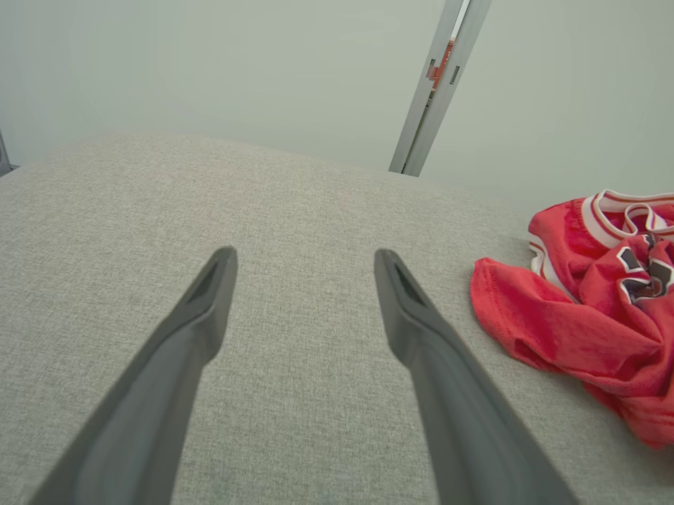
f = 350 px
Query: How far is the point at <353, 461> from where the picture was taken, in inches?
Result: 7.2
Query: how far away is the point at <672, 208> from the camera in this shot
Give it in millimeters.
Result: 316
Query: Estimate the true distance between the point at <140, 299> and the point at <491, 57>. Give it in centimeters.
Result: 77.7
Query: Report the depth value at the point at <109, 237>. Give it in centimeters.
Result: 25.0
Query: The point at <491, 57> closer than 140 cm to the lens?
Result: yes
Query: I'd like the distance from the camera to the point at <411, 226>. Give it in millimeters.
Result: 363
